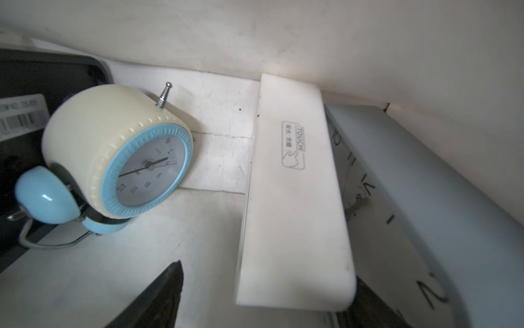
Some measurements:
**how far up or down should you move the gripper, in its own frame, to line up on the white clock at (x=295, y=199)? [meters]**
up: 0.038 meters

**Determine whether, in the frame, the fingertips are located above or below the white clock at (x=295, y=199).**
below

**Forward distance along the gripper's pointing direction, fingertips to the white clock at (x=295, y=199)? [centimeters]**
0.6 centimeters

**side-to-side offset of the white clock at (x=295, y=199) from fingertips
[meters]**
right: 0.017 meters

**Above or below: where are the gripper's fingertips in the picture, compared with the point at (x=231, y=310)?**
above

